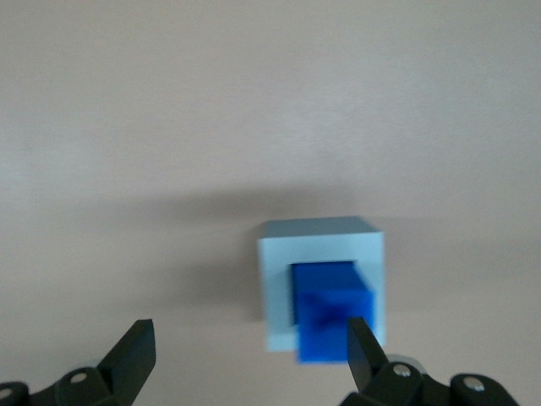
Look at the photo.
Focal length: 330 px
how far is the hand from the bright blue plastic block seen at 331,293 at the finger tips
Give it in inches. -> 2.1 in
